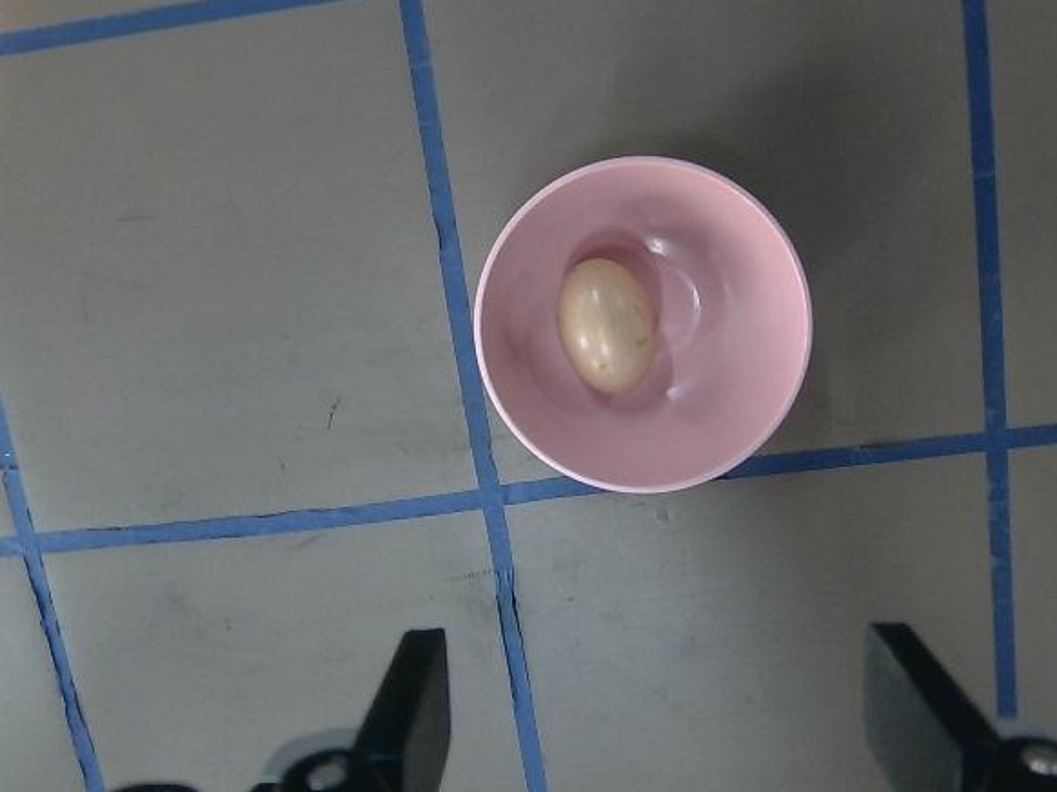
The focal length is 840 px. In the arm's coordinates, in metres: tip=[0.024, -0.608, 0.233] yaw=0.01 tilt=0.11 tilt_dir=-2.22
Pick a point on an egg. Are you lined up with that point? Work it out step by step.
Egg: at (607, 320)
Where the gripper would land: (645, 392)
Error right in the picture ≈ -0.017 m
Error up in the picture ≈ 0.036 m
Picture right, in the arm's axes = (cos(yaw), sin(yaw)) = (cos(0.01), sin(0.01)) = (1.000, 0.010)
Picture up, in the arm's axes = (-sin(yaw), cos(yaw)) = (-0.010, 1.000)
Move = error right × picture right + error up × picture up = -0.017 × (1.000, 0.010) + 0.036 × (-0.010, 1.000) = (-0.017, 0.036) m
Target = tip + move = (0.024, -0.608) + (-0.017, 0.036) = (0.007, -0.572) m
Length of the move = √((-0.017)² + 0.036²) = 0.040 m
Lined up (within 0.02 m)? 0.040 ≥ 0.02, so no
